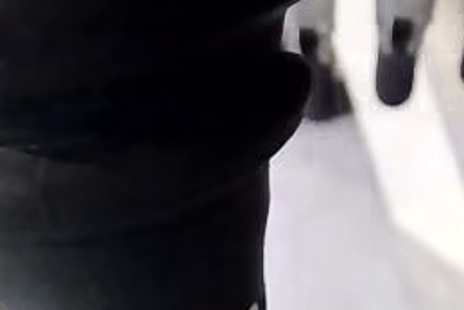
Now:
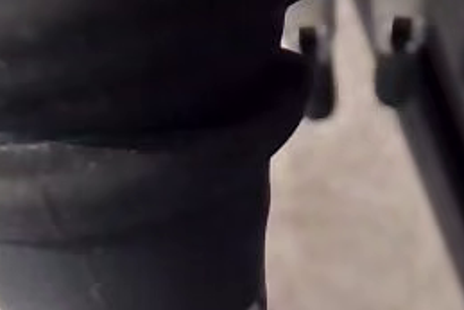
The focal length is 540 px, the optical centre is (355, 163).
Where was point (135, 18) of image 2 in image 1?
on the gripper
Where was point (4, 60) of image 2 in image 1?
on the gripper
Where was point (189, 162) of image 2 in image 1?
on the gripper
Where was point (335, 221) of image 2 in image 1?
out of view
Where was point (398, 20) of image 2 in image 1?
on the gripper
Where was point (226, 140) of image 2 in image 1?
on the gripper
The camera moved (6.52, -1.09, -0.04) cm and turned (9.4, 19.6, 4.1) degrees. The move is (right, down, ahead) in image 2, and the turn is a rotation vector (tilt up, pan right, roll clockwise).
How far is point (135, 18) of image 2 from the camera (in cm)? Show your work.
In image 1: it moves with the camera, so can't triangulate
Estimated depth: about 4.4 cm
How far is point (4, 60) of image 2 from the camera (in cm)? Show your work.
In image 1: it moves with the camera, so can't triangulate
Estimated depth: about 4.2 cm
